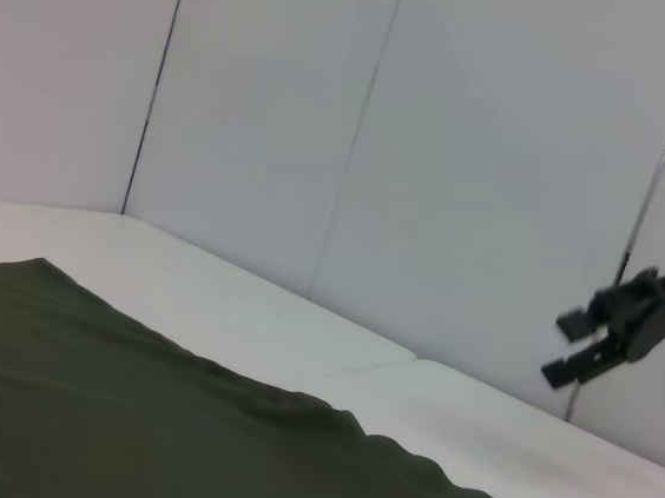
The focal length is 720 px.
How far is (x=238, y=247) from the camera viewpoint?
1034mm

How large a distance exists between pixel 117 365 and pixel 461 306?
1.435 ft

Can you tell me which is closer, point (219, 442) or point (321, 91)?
point (219, 442)

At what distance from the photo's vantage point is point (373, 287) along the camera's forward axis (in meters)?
0.915

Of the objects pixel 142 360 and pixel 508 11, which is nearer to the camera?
pixel 142 360

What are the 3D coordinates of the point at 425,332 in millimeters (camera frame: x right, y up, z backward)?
(112, -102, -870)

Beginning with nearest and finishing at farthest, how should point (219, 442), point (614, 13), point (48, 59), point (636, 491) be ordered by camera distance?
point (219, 442), point (636, 491), point (614, 13), point (48, 59)

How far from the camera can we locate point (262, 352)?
2.237 feet

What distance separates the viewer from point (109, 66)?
1033mm

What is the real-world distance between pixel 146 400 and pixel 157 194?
2.155 ft

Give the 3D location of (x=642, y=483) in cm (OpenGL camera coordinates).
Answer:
(27.3, -20.7, -64.1)

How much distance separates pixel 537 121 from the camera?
0.804m

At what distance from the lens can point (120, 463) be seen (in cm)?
41.1

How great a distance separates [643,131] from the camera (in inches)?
29.26

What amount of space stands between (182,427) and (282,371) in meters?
0.182

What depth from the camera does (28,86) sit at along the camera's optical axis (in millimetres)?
946

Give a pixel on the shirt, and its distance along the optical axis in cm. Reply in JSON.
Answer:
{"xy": [142, 416], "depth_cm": 47.5}

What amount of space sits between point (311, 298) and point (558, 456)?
409 mm
